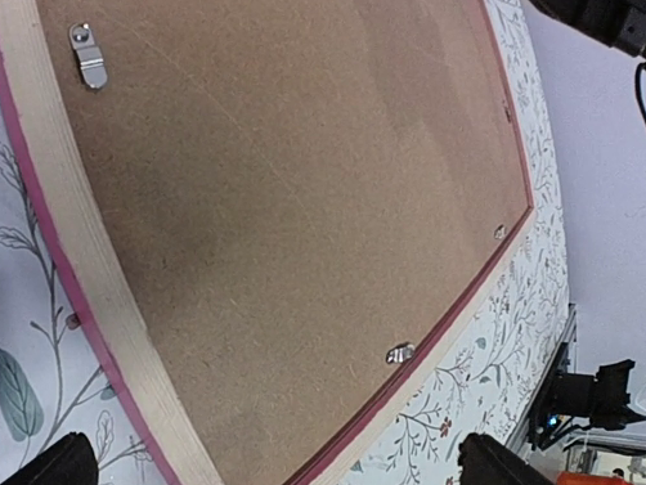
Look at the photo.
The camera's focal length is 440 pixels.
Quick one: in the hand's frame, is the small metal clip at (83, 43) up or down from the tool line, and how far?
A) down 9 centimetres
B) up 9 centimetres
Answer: B) up 9 centimetres
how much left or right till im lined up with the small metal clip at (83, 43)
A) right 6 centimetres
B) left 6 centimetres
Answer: B) left 6 centimetres
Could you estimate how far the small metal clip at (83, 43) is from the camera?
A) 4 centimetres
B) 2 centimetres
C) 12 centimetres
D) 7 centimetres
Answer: C) 12 centimetres
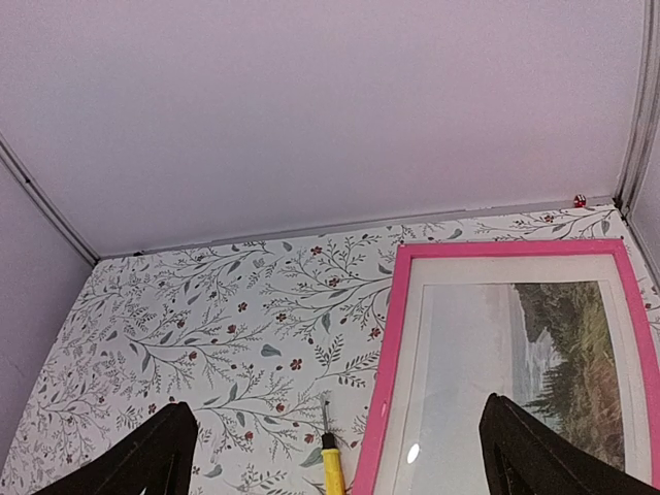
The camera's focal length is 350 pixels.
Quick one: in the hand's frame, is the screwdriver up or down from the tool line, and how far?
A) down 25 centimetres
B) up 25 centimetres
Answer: A) down 25 centimetres
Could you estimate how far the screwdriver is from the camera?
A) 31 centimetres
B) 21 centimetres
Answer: A) 31 centimetres
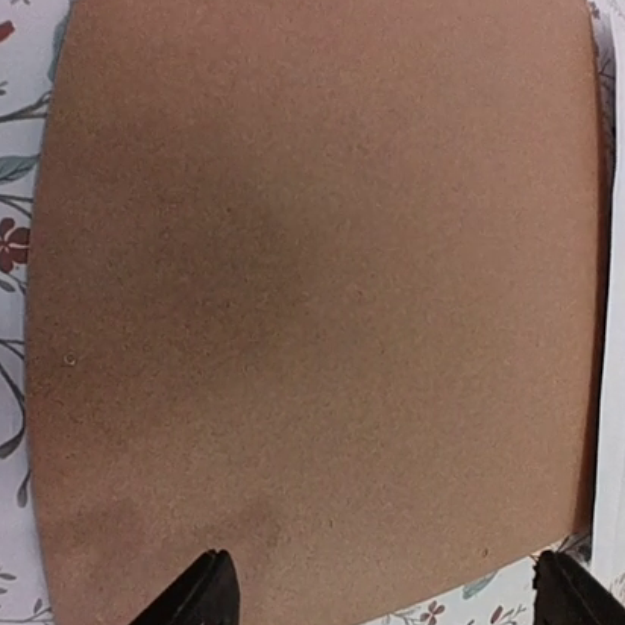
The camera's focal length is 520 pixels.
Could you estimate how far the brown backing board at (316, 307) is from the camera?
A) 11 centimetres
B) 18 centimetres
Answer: B) 18 centimetres
